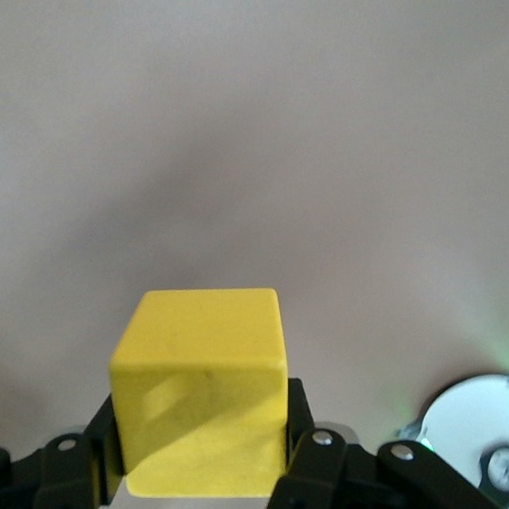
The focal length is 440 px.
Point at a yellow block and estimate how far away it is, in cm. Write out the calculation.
Location: (197, 363)
Edges: (112, 392), (286, 392)
Size in the image = 286 - 112 = 174 px
Actual size ≈ 4.7 cm
Distance from the camera = focal length · actual size / size in the image = 440 · 4.7 / 174 = 11.9 cm
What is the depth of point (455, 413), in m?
0.55
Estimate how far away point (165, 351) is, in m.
0.12
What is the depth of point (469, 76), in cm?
38.3
